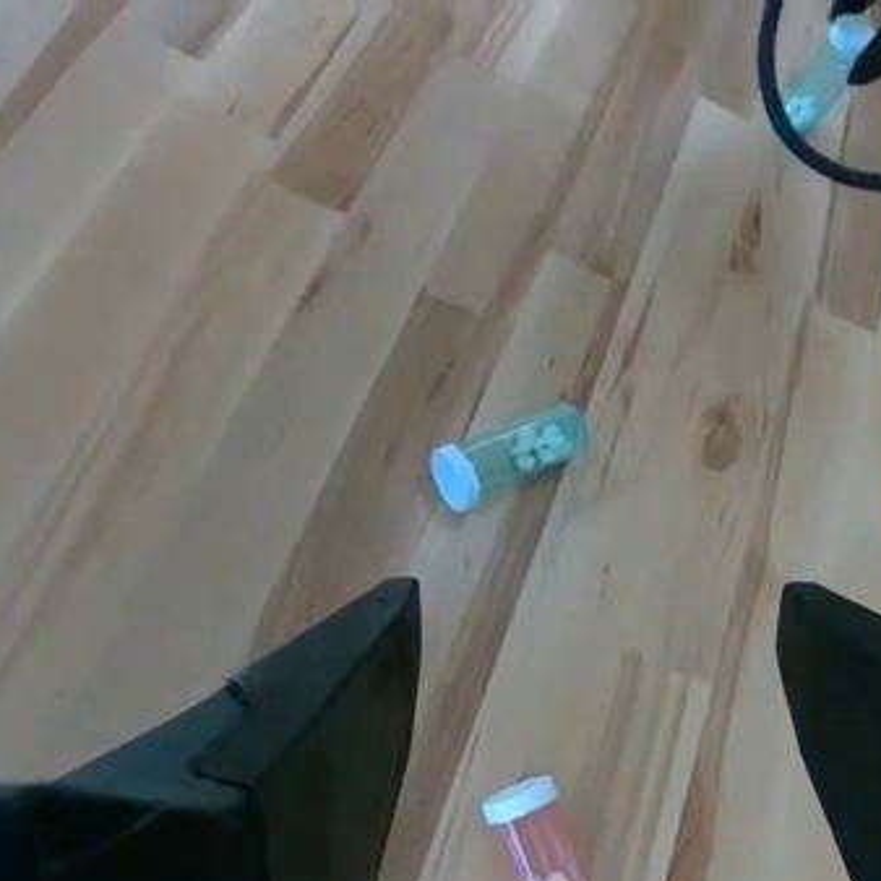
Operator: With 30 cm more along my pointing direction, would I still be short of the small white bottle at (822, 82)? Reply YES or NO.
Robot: YES
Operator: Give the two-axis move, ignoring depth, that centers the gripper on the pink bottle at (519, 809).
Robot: 1.7 cm to the left, 14.9 cm down
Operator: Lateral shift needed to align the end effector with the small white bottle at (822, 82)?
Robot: 14.2 cm to the right
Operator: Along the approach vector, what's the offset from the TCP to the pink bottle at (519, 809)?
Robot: roughly 13.4 cm
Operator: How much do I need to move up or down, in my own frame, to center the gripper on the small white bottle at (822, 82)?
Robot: 10.1 cm up
